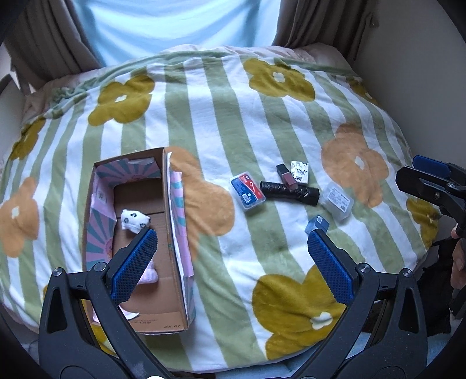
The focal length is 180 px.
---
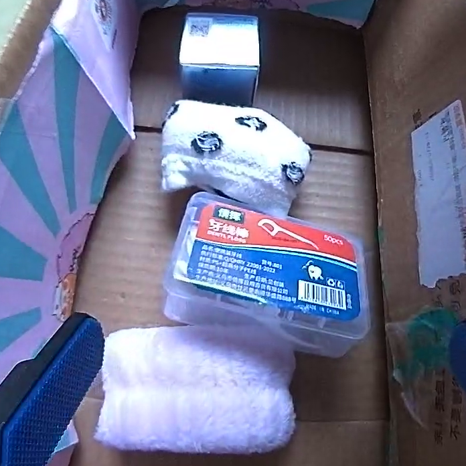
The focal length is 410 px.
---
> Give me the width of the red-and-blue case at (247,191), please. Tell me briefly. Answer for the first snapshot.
I'd say 0.048 m.
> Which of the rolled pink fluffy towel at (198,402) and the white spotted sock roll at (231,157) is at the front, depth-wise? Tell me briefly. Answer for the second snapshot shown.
Closer: the rolled pink fluffy towel
